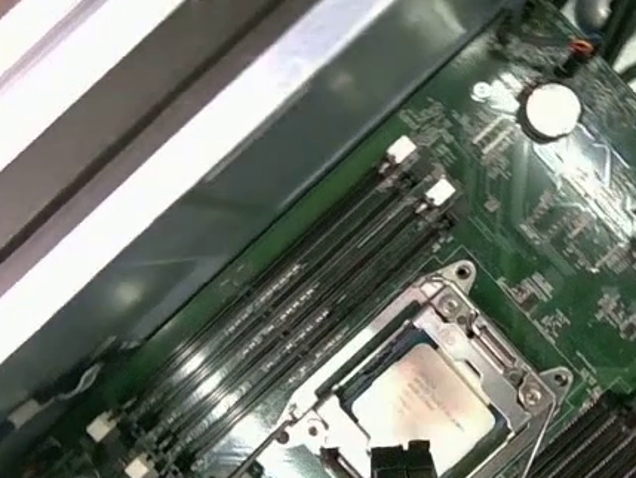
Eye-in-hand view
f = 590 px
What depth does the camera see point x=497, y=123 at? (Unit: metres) 0.221 m
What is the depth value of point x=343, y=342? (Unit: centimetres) 22.4 cm
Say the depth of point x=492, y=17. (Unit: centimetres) 21.8 cm
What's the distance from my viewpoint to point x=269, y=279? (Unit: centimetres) 22.5 cm
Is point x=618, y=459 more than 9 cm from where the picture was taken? yes
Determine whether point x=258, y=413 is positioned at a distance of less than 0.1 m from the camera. no
